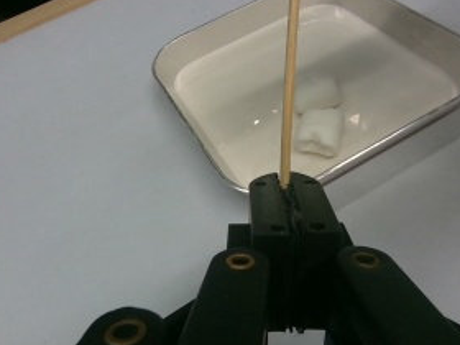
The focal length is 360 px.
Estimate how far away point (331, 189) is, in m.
0.176
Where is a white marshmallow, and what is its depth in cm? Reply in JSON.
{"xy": [319, 132], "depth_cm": 17.8}
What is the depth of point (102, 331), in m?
0.057
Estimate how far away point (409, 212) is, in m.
0.162
